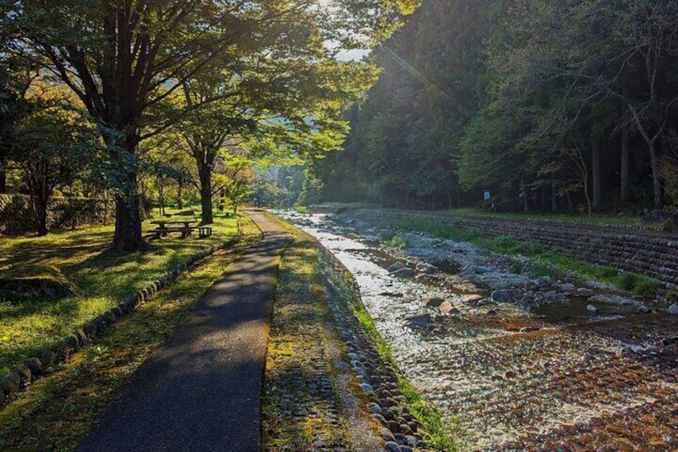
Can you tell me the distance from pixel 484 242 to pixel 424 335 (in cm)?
1417

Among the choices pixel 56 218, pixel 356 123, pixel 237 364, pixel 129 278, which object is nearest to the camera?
pixel 237 364

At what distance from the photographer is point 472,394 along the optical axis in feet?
18.5

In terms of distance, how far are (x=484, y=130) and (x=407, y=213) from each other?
13219 millimetres

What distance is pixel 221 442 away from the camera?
3373 millimetres

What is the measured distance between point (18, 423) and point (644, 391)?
23.3 feet

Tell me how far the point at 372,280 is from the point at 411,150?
29755 millimetres

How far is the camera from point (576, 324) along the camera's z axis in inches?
340

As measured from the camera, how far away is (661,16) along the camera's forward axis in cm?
1520

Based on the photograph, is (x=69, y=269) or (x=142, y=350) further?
(x=69, y=269)

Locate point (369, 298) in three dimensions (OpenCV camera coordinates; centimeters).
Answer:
(83, 194, 1130)

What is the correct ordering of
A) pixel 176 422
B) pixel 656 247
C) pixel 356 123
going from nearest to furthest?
pixel 176 422 → pixel 656 247 → pixel 356 123

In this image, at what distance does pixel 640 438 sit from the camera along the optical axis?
14.9 ft

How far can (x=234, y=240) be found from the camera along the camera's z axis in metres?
18.1

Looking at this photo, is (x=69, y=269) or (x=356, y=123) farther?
(x=356, y=123)

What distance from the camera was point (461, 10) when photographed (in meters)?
39.8

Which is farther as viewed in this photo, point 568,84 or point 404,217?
point 404,217

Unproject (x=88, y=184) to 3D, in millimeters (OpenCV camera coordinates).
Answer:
(-4802, -797, 8047)

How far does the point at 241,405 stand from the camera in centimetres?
396

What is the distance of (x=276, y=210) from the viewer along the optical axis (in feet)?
259

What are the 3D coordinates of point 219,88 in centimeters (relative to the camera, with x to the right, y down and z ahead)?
(-555, -639, 1952)

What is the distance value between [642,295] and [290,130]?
42.5ft

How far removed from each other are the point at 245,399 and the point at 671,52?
2086cm
